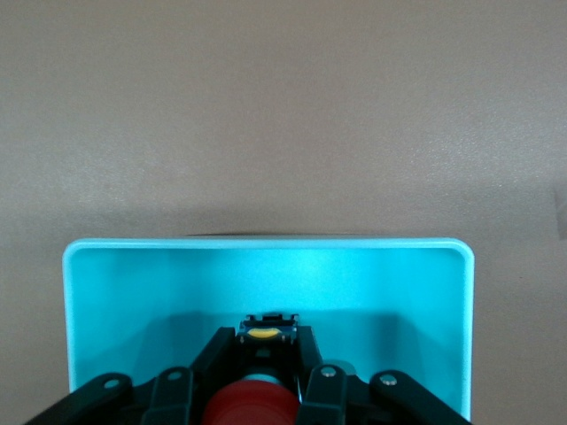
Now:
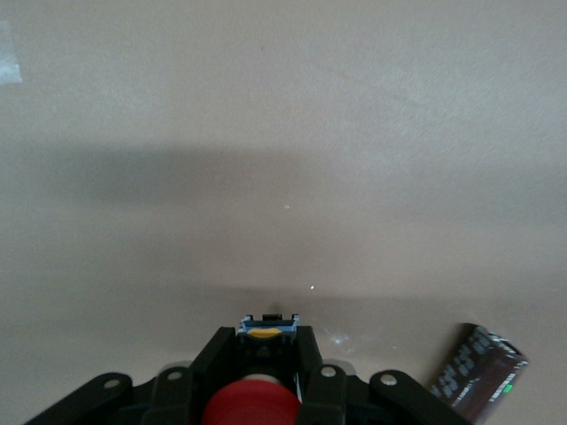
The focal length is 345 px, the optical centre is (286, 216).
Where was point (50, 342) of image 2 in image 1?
out of view
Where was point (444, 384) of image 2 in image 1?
out of view
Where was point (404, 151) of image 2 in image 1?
out of view
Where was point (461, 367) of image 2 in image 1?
out of view
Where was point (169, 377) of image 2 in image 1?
on the gripper
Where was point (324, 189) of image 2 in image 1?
out of view
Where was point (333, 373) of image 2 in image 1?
on the gripper
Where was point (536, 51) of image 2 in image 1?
out of view
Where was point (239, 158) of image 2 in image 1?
out of view
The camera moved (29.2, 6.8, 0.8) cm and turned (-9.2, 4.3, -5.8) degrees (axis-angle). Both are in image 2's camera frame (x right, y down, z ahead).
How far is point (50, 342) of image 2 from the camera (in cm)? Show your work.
Match in image 1: out of view, so can't triangulate
Estimated depth ≈ 21.2 cm
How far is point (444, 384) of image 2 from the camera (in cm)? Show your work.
Match in image 1: out of view, so can't triangulate
Estimated depth ≈ 20.6 cm
